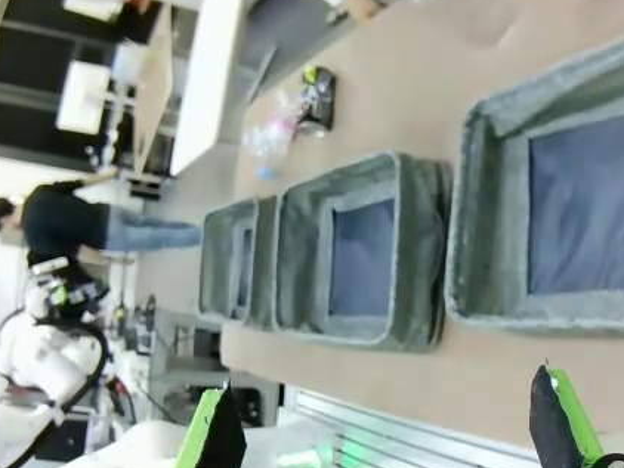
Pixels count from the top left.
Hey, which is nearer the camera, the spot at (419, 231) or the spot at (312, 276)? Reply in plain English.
Between the spot at (419, 231) and the spot at (312, 276), the one closer to the camera is the spot at (419, 231).
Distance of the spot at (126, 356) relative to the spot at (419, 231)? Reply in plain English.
A string stretched from the spot at (419, 231) to the spot at (126, 356) would measure 211 cm.
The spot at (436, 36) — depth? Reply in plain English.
From where the picture was taken, the spot at (436, 36) is about 68 cm away.
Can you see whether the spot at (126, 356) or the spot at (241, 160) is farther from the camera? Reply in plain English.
As for the spot at (126, 356) and the spot at (241, 160), the farther away is the spot at (126, 356).
